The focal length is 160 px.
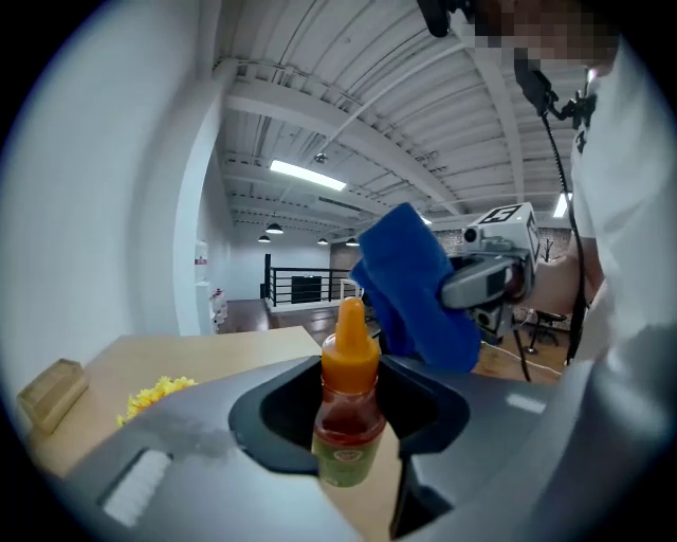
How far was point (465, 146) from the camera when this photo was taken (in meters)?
1.620

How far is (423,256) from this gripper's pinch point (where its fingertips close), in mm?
86

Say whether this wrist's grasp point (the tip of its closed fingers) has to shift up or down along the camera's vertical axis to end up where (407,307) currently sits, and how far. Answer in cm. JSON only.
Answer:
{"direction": "up", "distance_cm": 2.7}

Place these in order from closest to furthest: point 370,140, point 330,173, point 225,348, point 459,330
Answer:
point 459,330, point 225,348, point 370,140, point 330,173

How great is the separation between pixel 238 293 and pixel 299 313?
8.033ft

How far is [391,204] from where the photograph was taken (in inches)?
174.38

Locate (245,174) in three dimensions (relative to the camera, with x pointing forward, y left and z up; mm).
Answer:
(2571, 1868, 1941)

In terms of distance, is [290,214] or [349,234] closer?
[290,214]

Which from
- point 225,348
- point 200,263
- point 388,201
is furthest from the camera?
point 388,201

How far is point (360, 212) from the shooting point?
4.492 metres

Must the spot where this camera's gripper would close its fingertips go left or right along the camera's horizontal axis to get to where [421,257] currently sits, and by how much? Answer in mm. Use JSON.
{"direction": "right", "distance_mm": 53}

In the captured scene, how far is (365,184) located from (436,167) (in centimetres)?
156.0

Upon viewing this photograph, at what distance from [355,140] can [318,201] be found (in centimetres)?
234.2

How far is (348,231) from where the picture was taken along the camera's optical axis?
5419mm

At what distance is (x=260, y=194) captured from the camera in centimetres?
395.1

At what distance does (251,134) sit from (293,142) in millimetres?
659

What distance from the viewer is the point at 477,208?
3.451 meters

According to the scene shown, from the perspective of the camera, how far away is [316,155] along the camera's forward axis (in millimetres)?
1733

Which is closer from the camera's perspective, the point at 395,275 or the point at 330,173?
the point at 395,275

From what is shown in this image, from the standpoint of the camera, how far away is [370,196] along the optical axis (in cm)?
398.1

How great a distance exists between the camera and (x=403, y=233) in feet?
0.384

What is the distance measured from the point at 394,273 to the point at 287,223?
5303 mm

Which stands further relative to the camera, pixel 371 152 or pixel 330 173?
pixel 330 173

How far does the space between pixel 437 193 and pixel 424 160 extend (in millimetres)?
732

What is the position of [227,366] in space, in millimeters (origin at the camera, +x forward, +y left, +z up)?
(448, 401, -332)

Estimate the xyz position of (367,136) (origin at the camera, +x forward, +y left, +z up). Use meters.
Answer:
(1.650, -0.332, 1.739)

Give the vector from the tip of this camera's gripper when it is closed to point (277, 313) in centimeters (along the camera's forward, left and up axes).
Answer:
(315.5, 138.2, -82.9)
